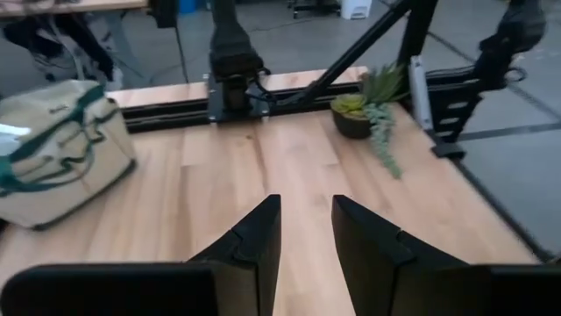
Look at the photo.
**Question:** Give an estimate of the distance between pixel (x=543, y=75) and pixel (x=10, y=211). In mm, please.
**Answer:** The distance is about 3502 millimeters.

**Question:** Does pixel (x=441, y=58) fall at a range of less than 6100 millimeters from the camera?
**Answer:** Yes.

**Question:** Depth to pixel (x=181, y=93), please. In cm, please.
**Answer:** Depth: 68.2 centimeters.

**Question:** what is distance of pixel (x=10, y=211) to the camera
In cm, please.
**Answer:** Maybe 36.5 centimeters.

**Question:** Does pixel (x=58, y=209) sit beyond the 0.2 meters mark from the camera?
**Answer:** Yes.

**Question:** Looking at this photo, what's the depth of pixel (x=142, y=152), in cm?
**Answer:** Somewhere near 53.9 centimeters.

